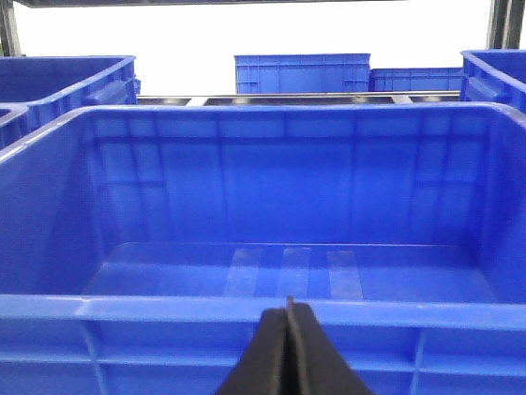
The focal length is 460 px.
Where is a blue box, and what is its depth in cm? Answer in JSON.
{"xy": [419, 79], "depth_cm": 172.8}
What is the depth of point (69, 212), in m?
0.436
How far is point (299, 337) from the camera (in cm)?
9.4
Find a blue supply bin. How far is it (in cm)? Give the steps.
Position in the image: (338, 72)
Opposite edges: (236, 74), (369, 72)
Apparent span = √((369 − 236)² + (74 − 72)²) = 133 px
Actual span ≈ 41.2 cm
Distance = focal length × actual span / apparent span = 460 × 41.2 / 133 = 142.5 cm
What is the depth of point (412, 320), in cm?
18.1
